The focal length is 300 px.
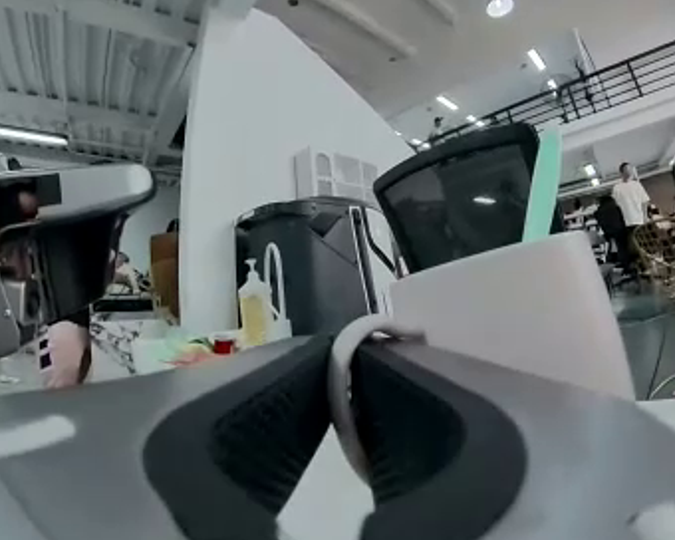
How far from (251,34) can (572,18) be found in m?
5.638

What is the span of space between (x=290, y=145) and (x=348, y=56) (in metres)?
4.841

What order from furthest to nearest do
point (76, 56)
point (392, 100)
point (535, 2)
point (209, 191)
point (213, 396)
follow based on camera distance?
point (392, 100)
point (535, 2)
point (76, 56)
point (209, 191)
point (213, 396)

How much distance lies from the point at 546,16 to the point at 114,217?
22.306 feet

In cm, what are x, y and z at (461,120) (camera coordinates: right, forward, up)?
(296.6, 602.6, 338.2)

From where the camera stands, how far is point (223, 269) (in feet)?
4.750

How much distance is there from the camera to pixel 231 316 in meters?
1.468

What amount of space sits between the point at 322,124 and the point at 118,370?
110.11 inches

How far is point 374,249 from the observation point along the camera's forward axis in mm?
1416

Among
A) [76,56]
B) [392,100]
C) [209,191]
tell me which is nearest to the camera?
[209,191]

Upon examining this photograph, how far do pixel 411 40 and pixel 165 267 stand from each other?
6.666 m

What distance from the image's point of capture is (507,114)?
508.8 centimetres

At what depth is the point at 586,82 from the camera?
3.748 m

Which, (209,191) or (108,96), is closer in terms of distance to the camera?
(209,191)

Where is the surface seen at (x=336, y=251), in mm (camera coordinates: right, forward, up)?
(-4, 1285, 79)

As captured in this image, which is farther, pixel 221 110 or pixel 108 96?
pixel 108 96

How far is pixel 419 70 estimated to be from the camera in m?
5.630

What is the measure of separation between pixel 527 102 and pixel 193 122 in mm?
6181

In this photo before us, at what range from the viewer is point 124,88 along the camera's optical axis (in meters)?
2.255

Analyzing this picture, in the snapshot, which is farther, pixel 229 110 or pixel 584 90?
pixel 584 90

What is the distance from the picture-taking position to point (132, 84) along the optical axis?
2216mm

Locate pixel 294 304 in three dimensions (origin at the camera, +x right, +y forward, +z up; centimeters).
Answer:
(-17.6, 126.7, -14.7)

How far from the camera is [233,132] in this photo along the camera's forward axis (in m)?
1.464
